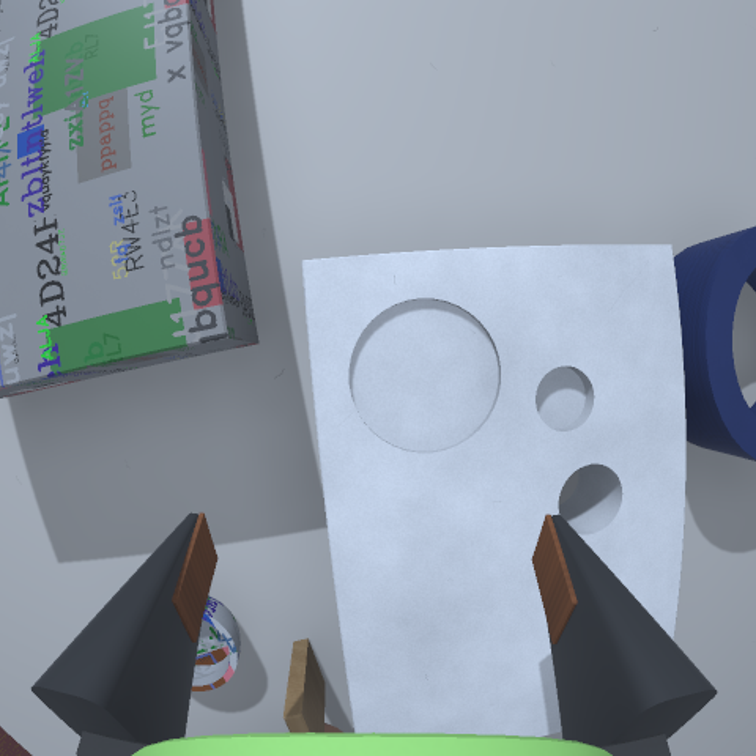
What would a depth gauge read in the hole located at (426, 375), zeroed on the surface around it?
About 0.3 centimeters
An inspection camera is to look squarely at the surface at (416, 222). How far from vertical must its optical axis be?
About 0°
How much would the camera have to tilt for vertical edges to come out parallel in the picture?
About 85°
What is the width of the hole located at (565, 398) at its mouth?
About 2.3 centimeters
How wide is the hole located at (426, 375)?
About 5.2 centimeters
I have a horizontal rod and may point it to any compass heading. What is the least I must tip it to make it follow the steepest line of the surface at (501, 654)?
About 0°
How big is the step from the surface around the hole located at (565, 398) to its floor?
About 0.7 centimeters
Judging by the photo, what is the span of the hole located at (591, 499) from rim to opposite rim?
About 2.7 centimeters
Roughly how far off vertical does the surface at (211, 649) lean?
About 90°
